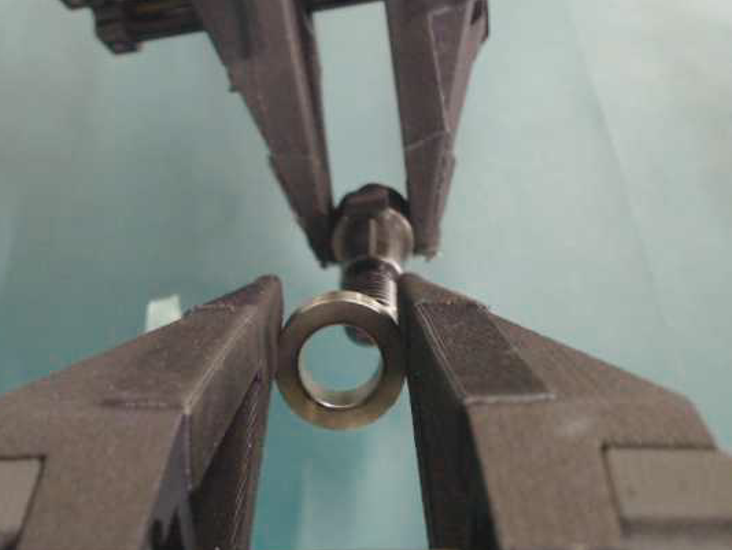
Say whether the shaft is located less than 40 centimetres from the camera that shot this. Yes.
From the camera, how far is pixel <708, 547>? Round it. Don't use digits. Seven centimetres.
how far away is the washer near <340, 358> from the camera in this shot
Round it. Don't use digits. Thirty centimetres.
Given 10 centimetres, is pixel <329, 224> nearer the camera than that? No.
